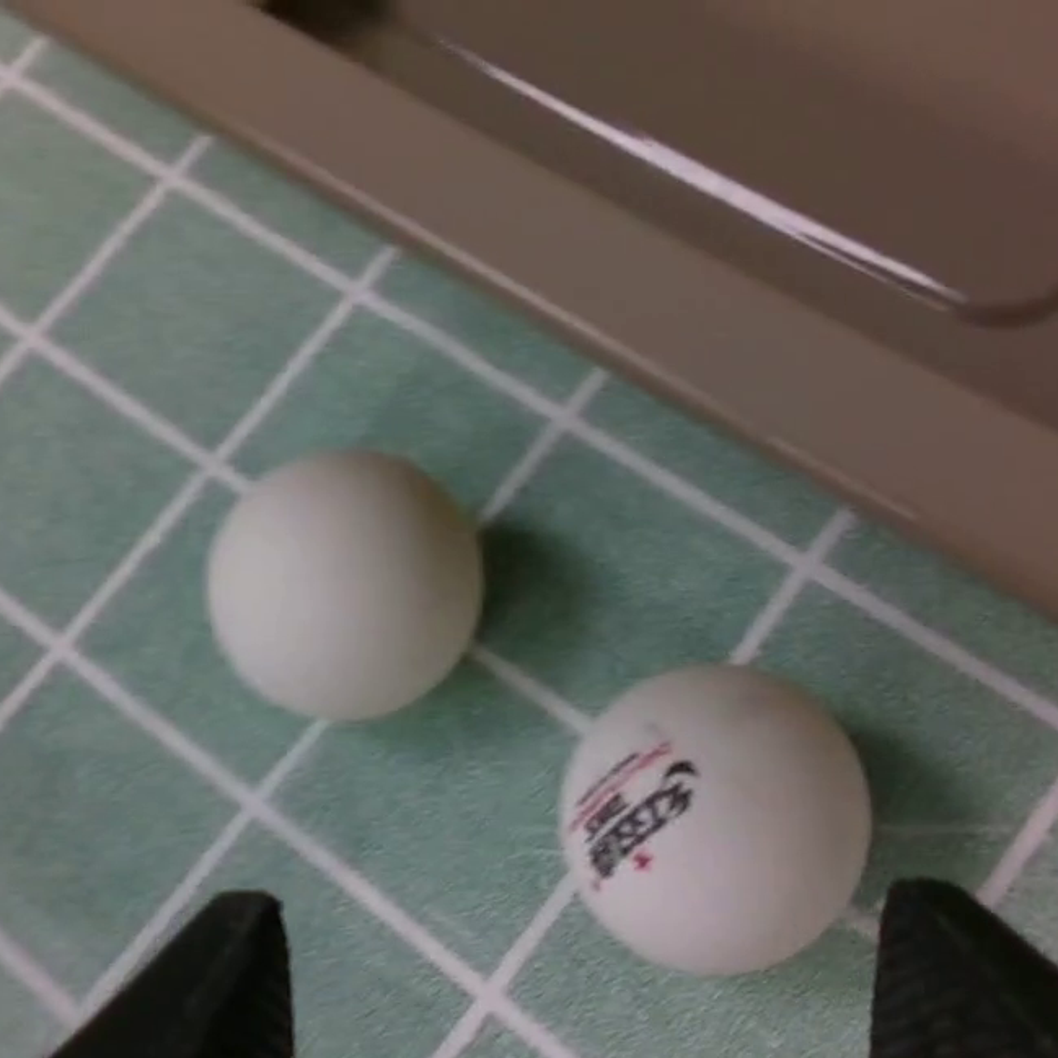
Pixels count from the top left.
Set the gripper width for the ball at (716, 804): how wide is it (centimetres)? 3.9cm
